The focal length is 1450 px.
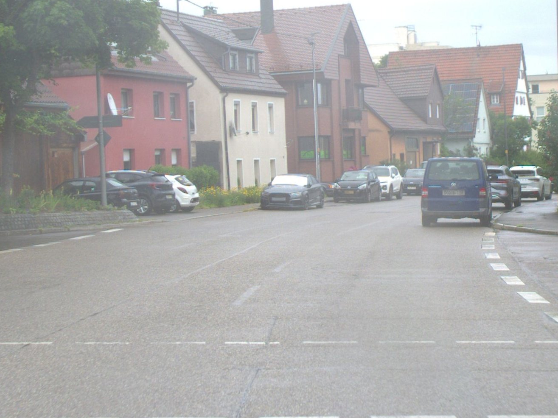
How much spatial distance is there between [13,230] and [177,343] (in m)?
23.7

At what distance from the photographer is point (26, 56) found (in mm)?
39403

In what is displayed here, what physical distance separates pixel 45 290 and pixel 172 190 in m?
31.1

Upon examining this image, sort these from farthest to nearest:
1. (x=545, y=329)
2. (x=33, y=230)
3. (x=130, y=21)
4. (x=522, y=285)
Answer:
(x=130, y=21) > (x=33, y=230) > (x=522, y=285) > (x=545, y=329)

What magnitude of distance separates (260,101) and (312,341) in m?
56.9

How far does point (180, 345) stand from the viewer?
13.3 m

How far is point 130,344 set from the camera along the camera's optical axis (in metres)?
13.3

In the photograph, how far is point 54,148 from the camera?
51329mm

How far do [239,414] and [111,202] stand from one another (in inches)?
1293

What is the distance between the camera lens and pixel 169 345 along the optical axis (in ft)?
43.1

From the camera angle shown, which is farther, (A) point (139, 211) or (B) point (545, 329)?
(A) point (139, 211)

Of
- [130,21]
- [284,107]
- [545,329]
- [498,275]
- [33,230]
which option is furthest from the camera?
[284,107]

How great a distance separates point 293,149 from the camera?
244 feet

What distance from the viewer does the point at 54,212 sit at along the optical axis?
3868cm

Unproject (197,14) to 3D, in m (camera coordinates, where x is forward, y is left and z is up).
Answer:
(71.19, 3.99, 9.49)

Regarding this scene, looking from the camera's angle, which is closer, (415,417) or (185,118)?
(415,417)

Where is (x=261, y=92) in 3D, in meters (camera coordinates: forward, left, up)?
(70.21, 0.84, 5.59)

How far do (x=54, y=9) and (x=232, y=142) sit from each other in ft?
100

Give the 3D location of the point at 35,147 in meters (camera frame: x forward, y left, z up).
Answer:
(50.20, 8.43, 2.10)

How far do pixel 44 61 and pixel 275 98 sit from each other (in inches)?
1298

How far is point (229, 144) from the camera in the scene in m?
67.1

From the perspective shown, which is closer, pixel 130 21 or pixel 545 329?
pixel 545 329

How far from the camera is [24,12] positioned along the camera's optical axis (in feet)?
124
